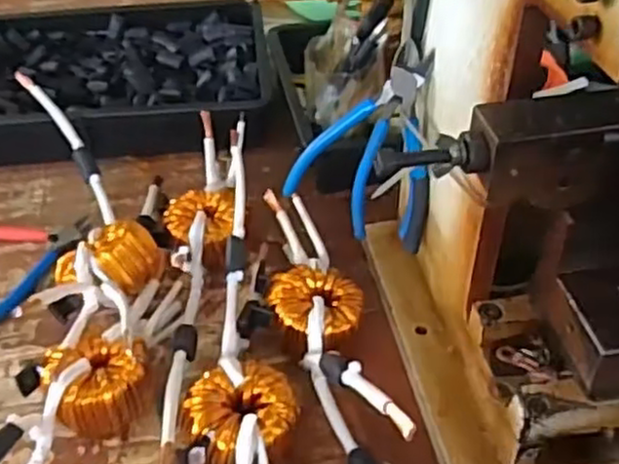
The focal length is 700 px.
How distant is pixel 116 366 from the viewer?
0.464 metres

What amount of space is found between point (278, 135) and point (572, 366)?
0.424 m

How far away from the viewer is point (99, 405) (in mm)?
448

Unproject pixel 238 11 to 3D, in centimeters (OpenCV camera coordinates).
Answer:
(-8.9, -27.5, 86.2)

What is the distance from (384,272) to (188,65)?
358 mm

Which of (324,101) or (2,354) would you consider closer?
(2,354)

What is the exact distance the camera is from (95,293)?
1.631 ft

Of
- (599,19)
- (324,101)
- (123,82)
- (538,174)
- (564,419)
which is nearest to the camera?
(599,19)

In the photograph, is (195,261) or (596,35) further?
(195,261)

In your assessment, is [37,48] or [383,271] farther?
[37,48]

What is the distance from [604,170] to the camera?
0.345m

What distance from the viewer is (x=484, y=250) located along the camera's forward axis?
0.441 metres

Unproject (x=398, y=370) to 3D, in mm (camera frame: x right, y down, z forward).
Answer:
(66, 104, 533)

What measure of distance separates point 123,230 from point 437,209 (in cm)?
24.0

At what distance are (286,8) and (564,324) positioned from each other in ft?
2.263

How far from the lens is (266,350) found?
1.735 feet

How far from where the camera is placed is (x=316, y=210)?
0.659 metres

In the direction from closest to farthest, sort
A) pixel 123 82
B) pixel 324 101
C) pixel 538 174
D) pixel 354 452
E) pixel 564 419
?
pixel 538 174 < pixel 564 419 < pixel 354 452 < pixel 324 101 < pixel 123 82

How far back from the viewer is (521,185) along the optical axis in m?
0.325

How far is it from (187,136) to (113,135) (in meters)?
0.077

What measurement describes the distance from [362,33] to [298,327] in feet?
0.852

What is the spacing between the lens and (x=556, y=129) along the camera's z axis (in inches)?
12.29

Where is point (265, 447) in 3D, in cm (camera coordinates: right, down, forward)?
(-2.7, 13.1, 42.6)
